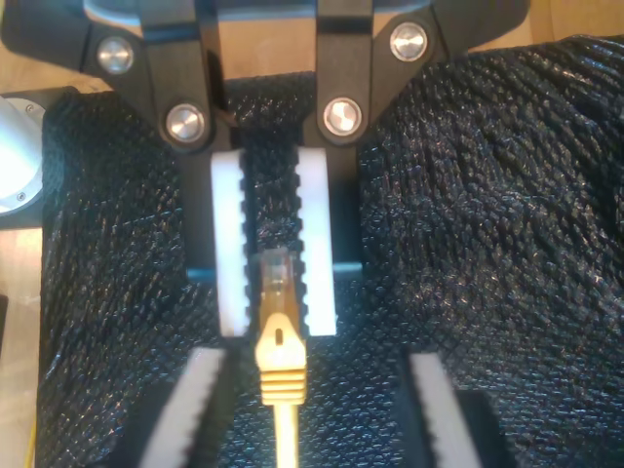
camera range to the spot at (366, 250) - 46.2 centimeters
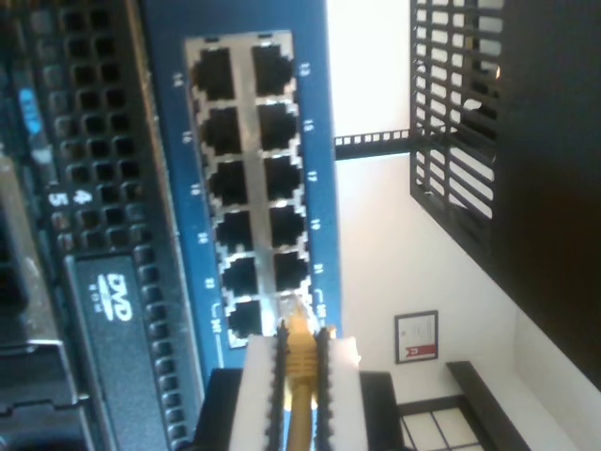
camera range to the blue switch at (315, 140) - 15.2 centimeters
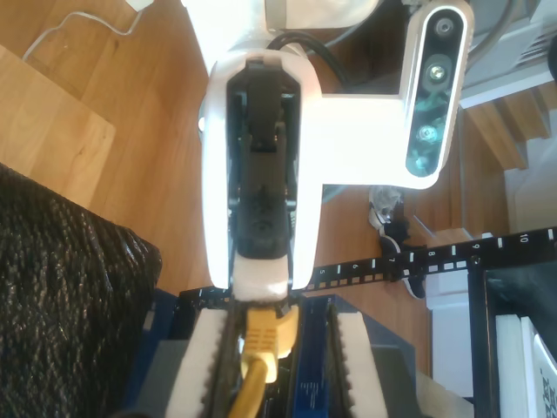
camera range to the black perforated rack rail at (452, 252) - 53.8 centimeters
